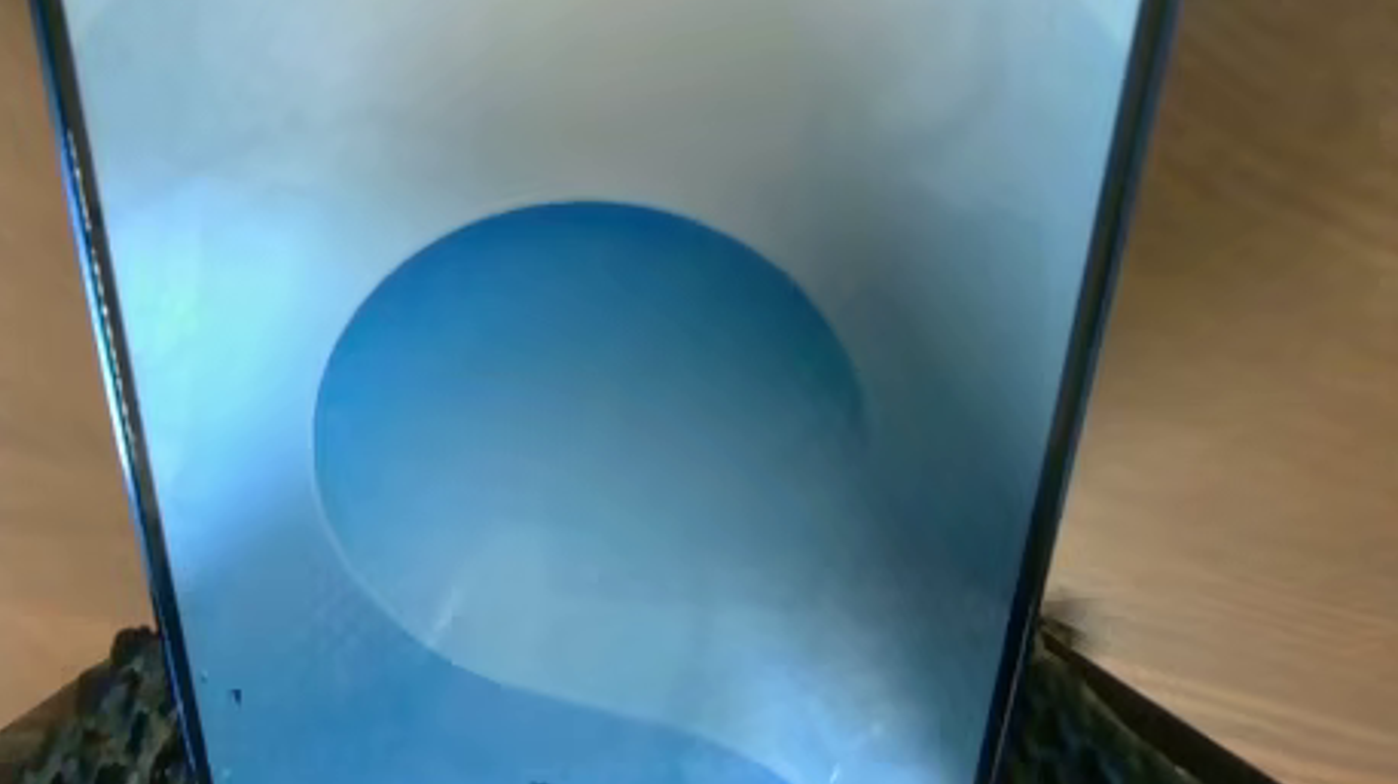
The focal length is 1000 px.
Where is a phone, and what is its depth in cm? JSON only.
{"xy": [602, 102], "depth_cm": 6.6}
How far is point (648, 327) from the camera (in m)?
0.074
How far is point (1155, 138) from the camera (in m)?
0.231
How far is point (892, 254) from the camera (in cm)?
7.0
